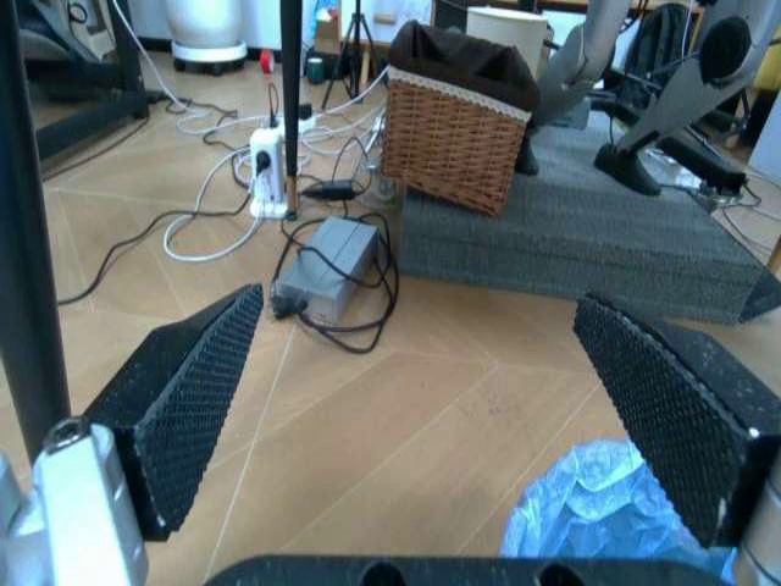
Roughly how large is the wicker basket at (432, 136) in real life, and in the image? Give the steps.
Physical size ~ 27.4 cm
Opposite edges: (387, 123), (514, 162)
Apparent size = sqrt((514 - 387)**2 + (162 - 123)**2) = 133 px
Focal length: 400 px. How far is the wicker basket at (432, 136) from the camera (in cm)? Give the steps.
Distance = focal length * physical size / apparent size = 400 * 27.4 / 133 = 82.4 cm
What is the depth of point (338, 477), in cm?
54.5
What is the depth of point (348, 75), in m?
2.130
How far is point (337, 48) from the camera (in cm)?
210.0
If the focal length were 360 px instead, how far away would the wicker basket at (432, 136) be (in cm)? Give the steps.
Distance = focal length * physical size / apparent size = 360 * 27.4 / 133 = 74.2 cm
